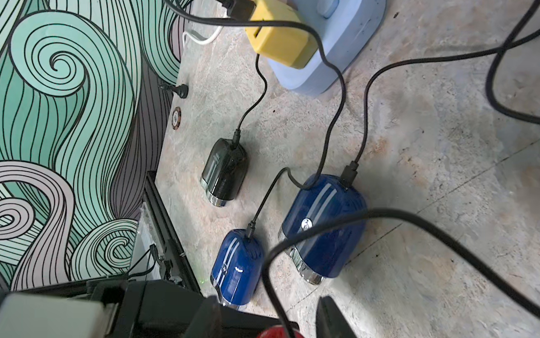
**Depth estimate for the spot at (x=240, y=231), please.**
11.5 inches

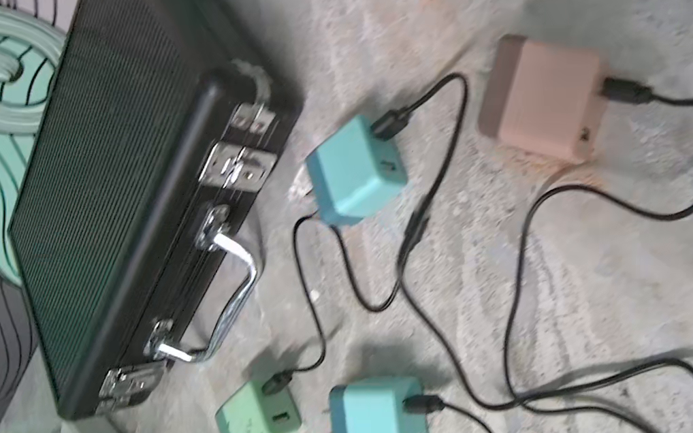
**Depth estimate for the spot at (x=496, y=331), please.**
8.2 inches

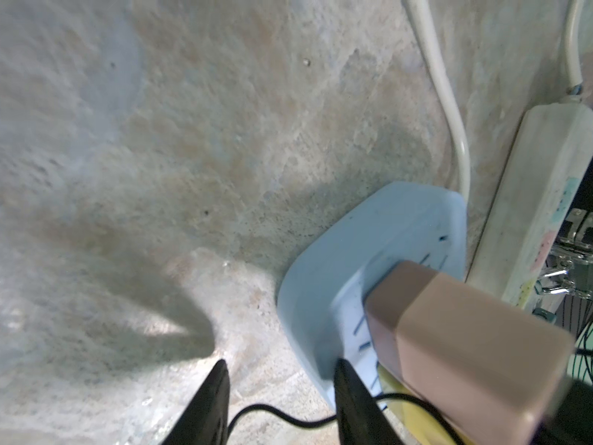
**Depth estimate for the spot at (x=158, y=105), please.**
2.5 inches

